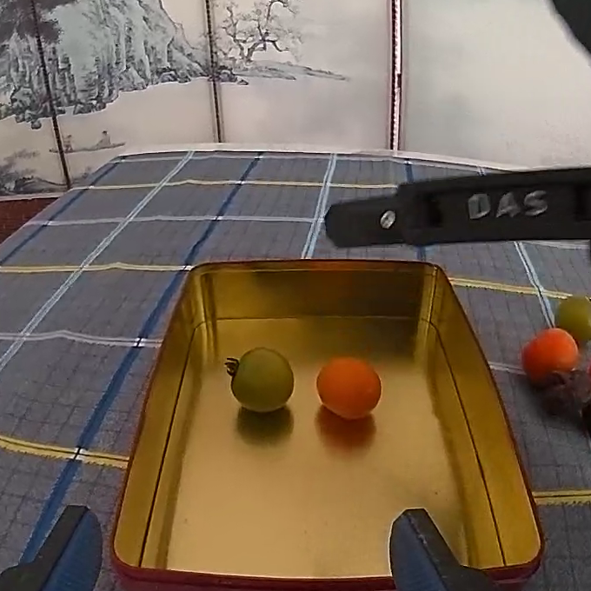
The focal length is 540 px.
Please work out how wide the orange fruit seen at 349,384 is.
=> I'd put it at 37 millimetres.
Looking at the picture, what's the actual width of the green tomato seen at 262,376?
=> Best guess: 36 millimetres.
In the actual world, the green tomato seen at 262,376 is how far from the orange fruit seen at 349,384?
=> Roughly 49 millimetres in a straight line.
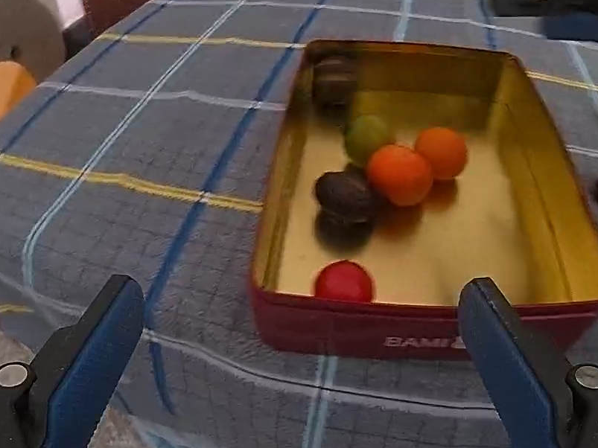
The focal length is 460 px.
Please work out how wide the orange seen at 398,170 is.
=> I'd put it at 40 millimetres.
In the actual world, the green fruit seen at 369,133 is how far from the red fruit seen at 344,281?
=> Roughly 112 millimetres in a straight line.
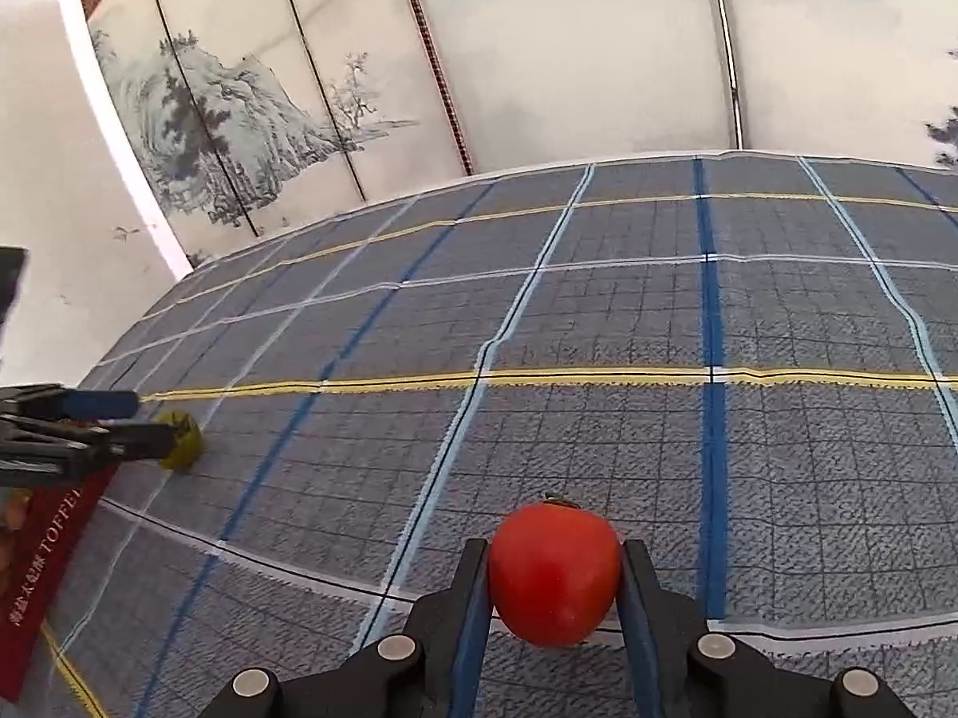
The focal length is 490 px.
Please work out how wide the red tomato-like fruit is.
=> I'd put it at 29 millimetres.
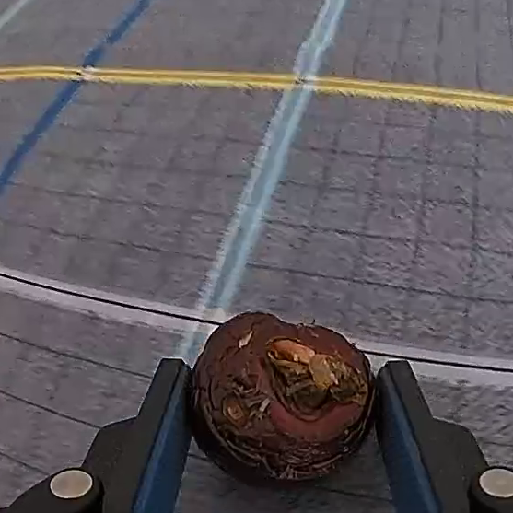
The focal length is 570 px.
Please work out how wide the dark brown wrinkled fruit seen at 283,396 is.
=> I'd put it at 37 millimetres.
